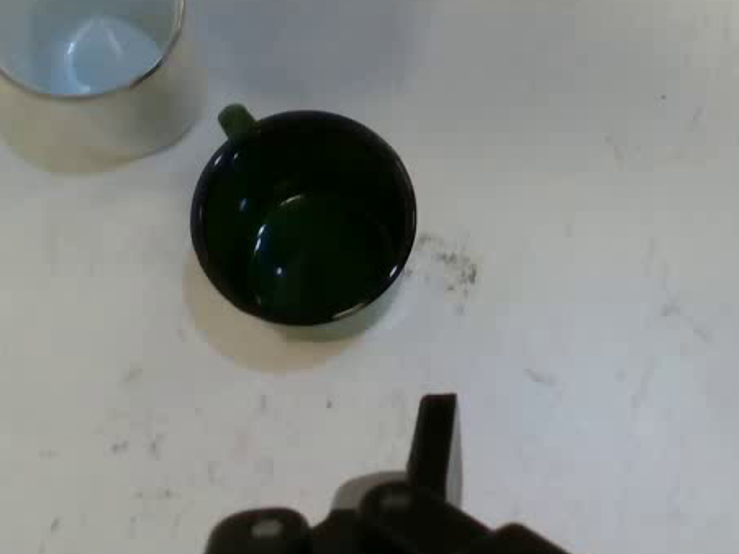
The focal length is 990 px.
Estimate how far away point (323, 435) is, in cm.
46.8
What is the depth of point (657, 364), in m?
0.491
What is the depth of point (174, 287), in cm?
48.0
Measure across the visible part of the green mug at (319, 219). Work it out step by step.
Physical size ≈ 9.0 cm
Opposite edges: (192, 210), (415, 227)
Size in the image = √((415 − 192)² + (227 − 210)²) = 224 px
